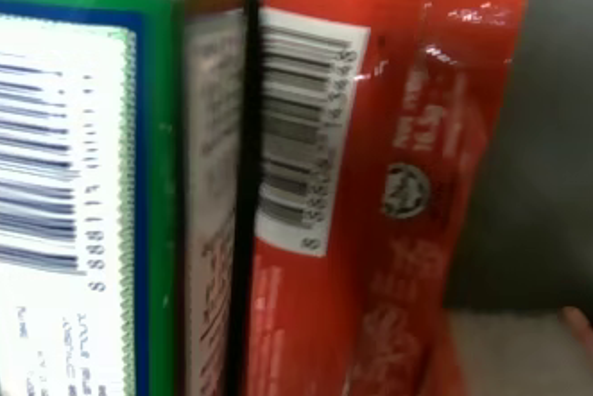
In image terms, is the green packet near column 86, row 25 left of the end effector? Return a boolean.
True
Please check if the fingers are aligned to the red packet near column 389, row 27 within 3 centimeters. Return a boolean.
False
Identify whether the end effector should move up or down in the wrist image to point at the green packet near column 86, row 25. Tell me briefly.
Up.
